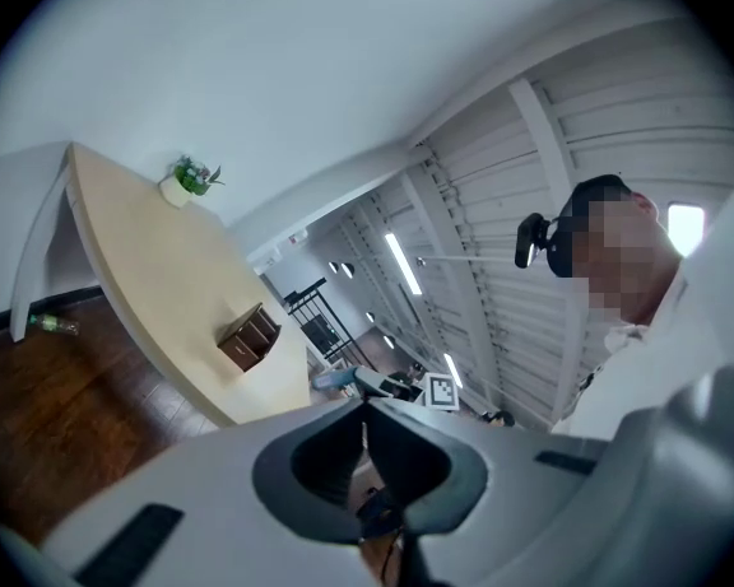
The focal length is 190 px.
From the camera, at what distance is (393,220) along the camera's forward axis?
3482 millimetres

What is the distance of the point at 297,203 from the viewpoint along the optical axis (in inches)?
60.50

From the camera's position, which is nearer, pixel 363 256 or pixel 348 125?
pixel 348 125

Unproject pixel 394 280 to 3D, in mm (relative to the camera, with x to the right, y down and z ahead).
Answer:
(601, -283, 4206)

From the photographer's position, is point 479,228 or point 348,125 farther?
point 479,228

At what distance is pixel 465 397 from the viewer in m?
3.62

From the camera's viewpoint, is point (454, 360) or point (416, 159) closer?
point (416, 159)

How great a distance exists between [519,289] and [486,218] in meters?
0.94

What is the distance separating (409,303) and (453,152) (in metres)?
3.06

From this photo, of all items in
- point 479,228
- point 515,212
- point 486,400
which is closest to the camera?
point 515,212

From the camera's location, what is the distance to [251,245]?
147.6cm

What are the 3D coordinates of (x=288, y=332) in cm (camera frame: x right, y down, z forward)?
(-42.7, 21.3, 99.5)

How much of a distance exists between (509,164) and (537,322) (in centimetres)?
184.2

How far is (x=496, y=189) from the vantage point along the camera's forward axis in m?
1.57

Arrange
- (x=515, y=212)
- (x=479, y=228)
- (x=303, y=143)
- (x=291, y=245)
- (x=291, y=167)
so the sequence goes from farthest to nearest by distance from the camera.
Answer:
(x=291, y=245)
(x=479, y=228)
(x=515, y=212)
(x=291, y=167)
(x=303, y=143)

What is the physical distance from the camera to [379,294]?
4572 mm

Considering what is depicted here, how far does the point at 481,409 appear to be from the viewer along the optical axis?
3.31m

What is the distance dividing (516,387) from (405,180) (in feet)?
12.69

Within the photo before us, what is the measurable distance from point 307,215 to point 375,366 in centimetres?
352.6

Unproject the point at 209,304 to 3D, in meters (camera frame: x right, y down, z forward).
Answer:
(-0.451, 0.028, 0.465)

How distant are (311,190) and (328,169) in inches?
8.93

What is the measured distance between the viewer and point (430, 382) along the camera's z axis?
12.27 inches

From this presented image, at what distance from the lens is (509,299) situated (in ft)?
7.18
